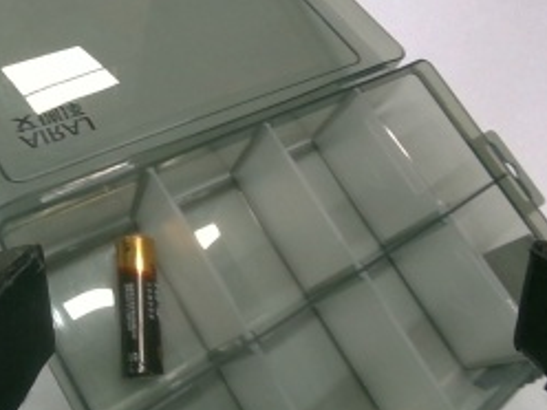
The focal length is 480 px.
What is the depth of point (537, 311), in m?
0.083
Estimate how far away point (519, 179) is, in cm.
21.6
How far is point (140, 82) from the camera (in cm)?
21.1
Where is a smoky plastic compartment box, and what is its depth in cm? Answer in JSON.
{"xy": [173, 100], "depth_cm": 21.3}
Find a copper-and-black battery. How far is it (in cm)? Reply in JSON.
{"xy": [137, 285], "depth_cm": 16.4}
